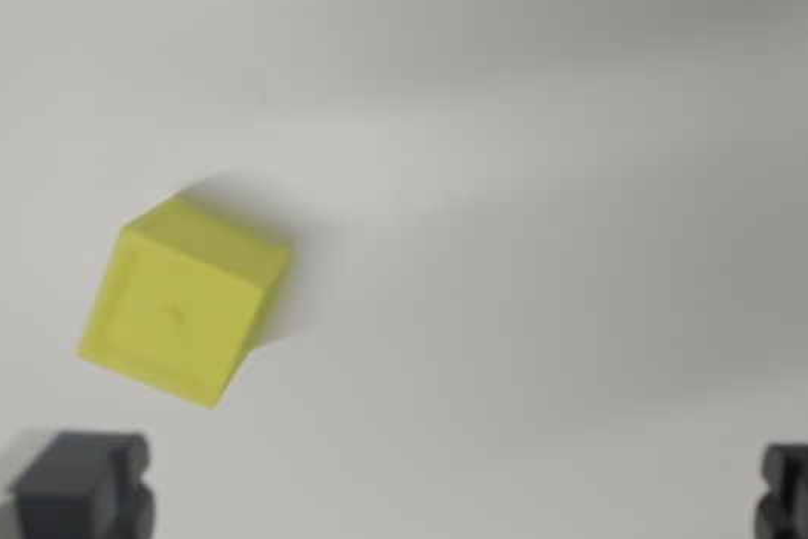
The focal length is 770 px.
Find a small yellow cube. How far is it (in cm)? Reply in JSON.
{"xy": [190, 288], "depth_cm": 28.0}
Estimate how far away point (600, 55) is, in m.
0.309
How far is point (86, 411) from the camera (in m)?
0.351
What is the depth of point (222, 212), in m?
0.326
